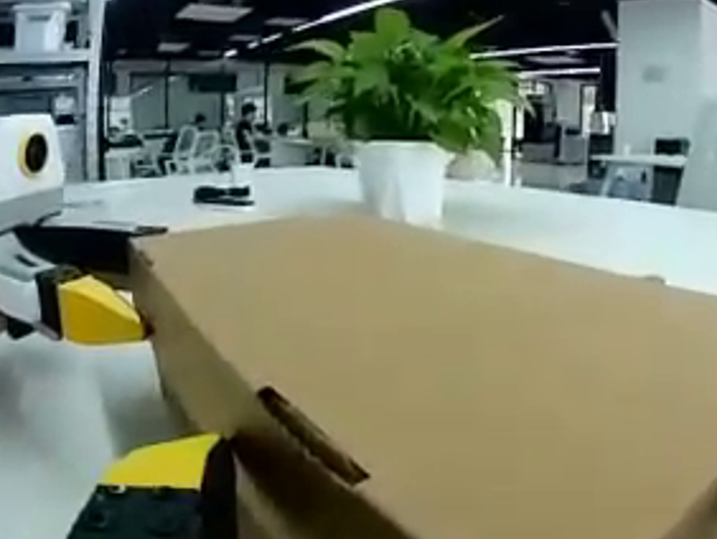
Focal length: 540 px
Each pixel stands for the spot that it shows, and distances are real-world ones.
the point at x=214, y=245 ↔ the point at x=227, y=90 distance ... 6.2 metres
closer to viewer the point at x=563, y=36 vs the point at x=227, y=90 ... the point at x=563, y=36
depth excess of the point at x=130, y=69 over the point at x=329, y=463 ... 5.5 metres
the point at x=275, y=21 camera depth ... 5.6 metres
the point at x=659, y=54 to the point at x=275, y=21 straight line ... 4.3 metres
distance between the point at x=563, y=36 and the point at x=130, y=69 ... 4.9 metres
closer to viewer the point at x=214, y=245 vs the point at x=659, y=54 ... the point at x=214, y=245
